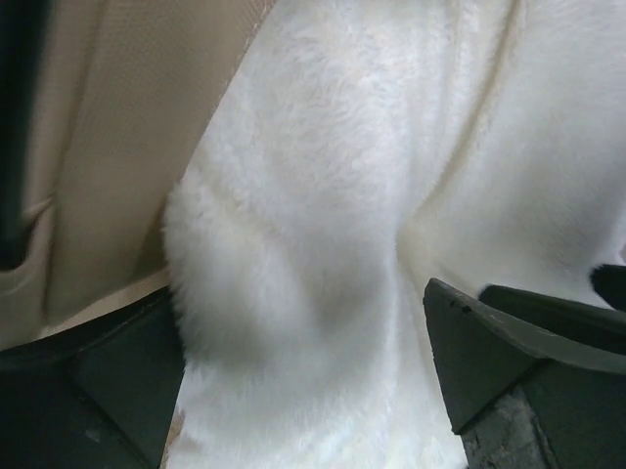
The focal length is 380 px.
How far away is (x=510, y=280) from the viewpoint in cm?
21.1

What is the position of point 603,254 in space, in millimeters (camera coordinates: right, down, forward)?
(165, 9, 216)

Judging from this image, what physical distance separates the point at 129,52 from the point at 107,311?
7.8 cm

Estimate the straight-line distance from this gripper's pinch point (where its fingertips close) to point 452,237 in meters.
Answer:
0.09

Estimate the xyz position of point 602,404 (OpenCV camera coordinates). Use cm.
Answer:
(4.4, 2.5, 5.7)

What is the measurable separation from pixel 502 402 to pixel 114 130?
0.352 feet

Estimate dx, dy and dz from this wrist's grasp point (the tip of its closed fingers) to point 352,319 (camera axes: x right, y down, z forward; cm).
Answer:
(1.7, 1.4, 0.4)

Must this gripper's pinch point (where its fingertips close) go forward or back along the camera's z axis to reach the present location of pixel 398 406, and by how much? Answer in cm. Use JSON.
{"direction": "forward", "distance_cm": 4.3}

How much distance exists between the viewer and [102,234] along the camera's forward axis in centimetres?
10.0

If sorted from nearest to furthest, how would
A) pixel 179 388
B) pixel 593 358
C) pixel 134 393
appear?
pixel 593 358 → pixel 134 393 → pixel 179 388

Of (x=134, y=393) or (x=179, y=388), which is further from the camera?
(x=179, y=388)

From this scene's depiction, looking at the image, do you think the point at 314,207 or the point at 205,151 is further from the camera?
the point at 314,207

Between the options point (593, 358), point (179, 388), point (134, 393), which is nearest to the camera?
point (593, 358)

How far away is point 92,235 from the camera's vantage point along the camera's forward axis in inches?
3.83

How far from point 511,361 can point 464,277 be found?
128mm

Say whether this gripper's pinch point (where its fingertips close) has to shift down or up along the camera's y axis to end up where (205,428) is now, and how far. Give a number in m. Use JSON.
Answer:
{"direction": "down", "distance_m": 0.051}

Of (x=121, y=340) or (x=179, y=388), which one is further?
(x=179, y=388)

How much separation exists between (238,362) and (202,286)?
0.108ft

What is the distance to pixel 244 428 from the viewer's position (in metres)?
0.14

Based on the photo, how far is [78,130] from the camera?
7.8cm

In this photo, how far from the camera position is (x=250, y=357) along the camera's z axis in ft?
0.44

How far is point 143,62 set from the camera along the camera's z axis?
0.08 metres

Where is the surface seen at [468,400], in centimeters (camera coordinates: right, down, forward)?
(4.3, 4.6, 10.6)

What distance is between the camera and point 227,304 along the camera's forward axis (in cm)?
12.2

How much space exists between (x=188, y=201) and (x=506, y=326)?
0.303 feet

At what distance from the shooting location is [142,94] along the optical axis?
0.08 meters

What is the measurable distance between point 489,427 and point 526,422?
0.062 ft
